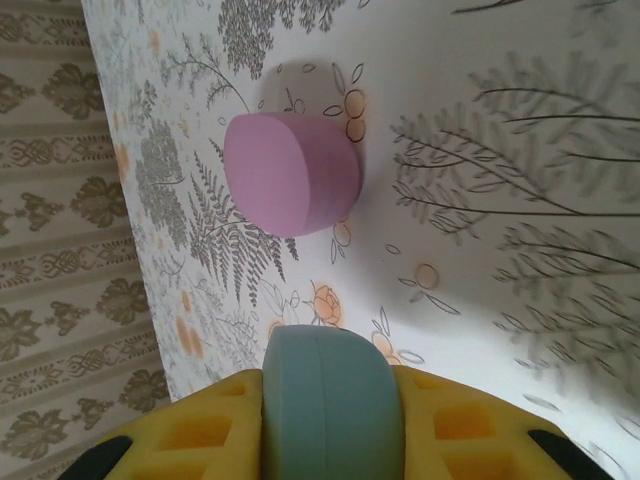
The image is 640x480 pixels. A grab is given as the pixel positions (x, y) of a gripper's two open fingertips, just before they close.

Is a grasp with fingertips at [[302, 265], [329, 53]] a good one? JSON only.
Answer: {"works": true}

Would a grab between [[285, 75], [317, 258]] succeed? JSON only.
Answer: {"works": true}

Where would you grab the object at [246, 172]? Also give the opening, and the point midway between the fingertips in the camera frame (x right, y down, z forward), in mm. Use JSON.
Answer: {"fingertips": [[302, 77], [306, 247]], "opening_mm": 62, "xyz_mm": [-7, -26, 144]}

